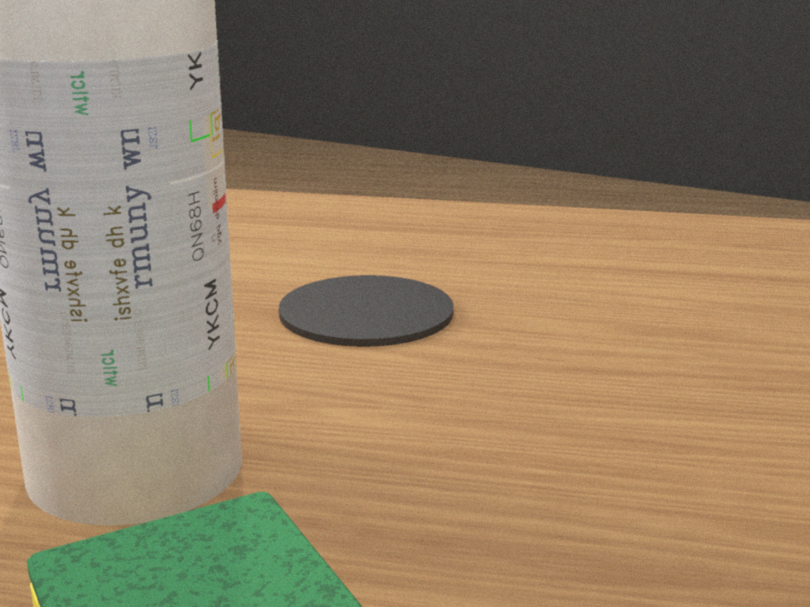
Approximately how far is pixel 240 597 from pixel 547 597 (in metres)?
0.100

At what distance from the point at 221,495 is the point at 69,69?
15.2 cm

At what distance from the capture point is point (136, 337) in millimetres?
321

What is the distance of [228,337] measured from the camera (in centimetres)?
35.3

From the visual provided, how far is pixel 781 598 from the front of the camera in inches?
12.13

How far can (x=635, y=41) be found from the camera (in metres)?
3.373

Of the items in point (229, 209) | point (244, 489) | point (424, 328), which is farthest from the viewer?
point (229, 209)

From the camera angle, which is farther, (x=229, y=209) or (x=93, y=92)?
(x=229, y=209)

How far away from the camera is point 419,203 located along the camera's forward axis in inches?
27.73

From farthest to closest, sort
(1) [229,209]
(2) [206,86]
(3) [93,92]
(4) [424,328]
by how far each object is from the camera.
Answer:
1. (1) [229,209]
2. (4) [424,328]
3. (2) [206,86]
4. (3) [93,92]

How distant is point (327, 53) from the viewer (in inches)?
154.71

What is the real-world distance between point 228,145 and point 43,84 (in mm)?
3790

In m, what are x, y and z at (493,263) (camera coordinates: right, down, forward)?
(0.050, -0.023, 0.589)

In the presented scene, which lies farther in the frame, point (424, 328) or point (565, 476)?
point (424, 328)

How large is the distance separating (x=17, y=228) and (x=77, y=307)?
1.13 inches

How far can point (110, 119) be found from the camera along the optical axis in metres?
0.296

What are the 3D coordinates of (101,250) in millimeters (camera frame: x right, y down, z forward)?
(-90, -16, 309)

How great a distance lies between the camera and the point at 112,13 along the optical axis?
287mm

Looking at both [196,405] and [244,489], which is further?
[244,489]

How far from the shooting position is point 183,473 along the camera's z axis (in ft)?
1.133

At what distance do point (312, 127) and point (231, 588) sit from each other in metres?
3.901

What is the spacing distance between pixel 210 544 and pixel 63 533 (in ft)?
0.287

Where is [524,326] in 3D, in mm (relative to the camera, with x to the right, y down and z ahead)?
(57, 11, 503)
